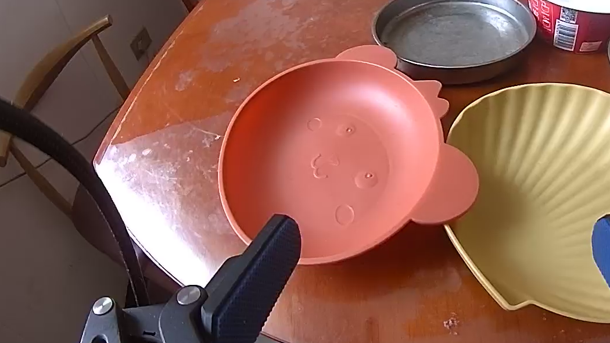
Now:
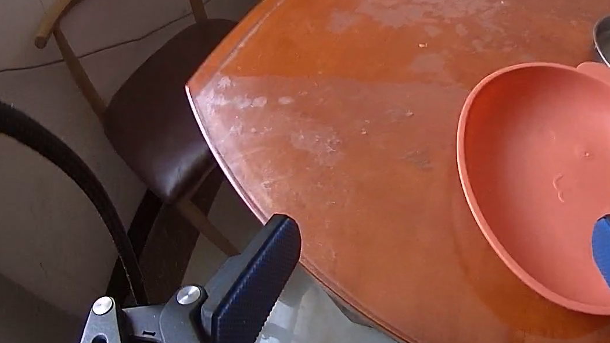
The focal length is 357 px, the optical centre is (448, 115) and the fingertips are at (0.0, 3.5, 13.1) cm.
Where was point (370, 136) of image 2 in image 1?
[191, 162]
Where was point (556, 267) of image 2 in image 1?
[310, 238]
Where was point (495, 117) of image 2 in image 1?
[264, 125]
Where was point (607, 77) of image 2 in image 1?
[365, 55]
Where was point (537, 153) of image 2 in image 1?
[301, 144]
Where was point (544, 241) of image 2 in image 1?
[300, 218]
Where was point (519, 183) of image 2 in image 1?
[282, 170]
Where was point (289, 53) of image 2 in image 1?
[150, 115]
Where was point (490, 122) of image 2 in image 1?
[259, 131]
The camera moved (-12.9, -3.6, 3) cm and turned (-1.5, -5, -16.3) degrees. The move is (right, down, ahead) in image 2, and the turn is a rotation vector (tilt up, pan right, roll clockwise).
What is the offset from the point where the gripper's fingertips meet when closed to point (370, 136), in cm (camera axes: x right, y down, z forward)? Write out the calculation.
Same point in image 1: (191, 162)
Lens distortion: too large to triangulate
Depth ≈ 20.3 cm
Right of the camera = (x - centre x) · depth / focal length = (370 - 448) · 20.3 / 357 = -4.4 cm
Down from the camera = (y - centre y) · depth / focal length = (136 - 115) · 20.3 / 357 = 1.2 cm
Offset = (right, down, depth) - fingertips = (-4.4, 1.2, 20.3) - (0.0, 3.5, 13.1) = (-4.4, -2.3, 7.2) cm
Between the fingers? no
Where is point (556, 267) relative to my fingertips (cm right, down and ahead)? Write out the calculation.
Same point in image 1: (310, 238)
Lens distortion: too large to triangulate
Depth ≈ 15.2 cm
Right of the camera ≈ 5.1 cm
Down from the camera ≈ 7.2 cm
Offset = (right, down, depth) - fingertips = (5.1, 7.2, 15.2) - (0.0, 3.5, 13.1) = (5.1, 3.7, 2.1) cm
Between the fingers? no
